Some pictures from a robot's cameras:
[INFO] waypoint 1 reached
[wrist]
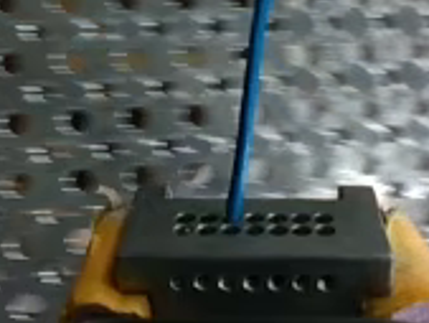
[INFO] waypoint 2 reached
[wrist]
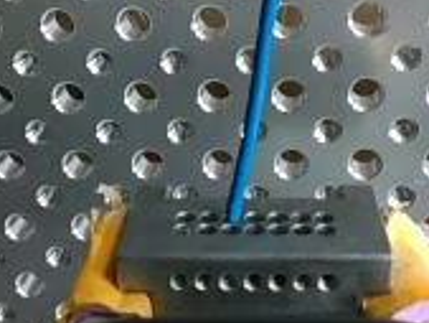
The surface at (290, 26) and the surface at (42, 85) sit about 6.9 centimeters from each other.
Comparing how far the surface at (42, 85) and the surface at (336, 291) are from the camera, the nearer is the surface at (336, 291).
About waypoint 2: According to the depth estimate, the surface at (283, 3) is 19.1 centimeters from the camera.
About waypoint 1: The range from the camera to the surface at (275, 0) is 26.3 centimeters.
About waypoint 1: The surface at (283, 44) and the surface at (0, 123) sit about 9.8 centimeters from each other.
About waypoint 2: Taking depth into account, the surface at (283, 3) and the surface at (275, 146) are 3.9 centimeters apart.
